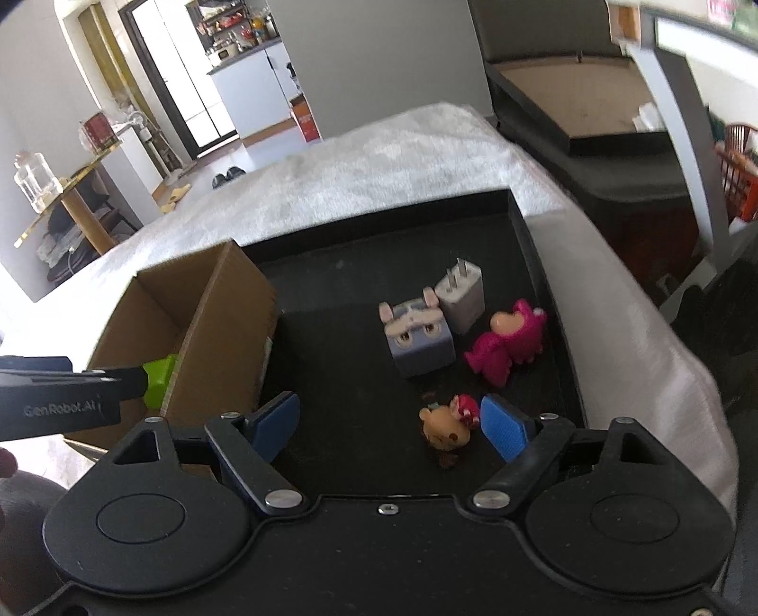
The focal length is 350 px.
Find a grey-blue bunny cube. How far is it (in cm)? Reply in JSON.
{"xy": [419, 339], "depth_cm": 23.5}
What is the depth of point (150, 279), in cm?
30.5
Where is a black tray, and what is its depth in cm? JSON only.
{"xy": [505, 257], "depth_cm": 30.7}
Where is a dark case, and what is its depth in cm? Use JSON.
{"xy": [592, 109], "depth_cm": 46.1}
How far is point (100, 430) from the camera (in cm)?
22.6
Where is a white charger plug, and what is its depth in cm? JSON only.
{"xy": [460, 296], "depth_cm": 23.9}
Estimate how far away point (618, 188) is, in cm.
36.3
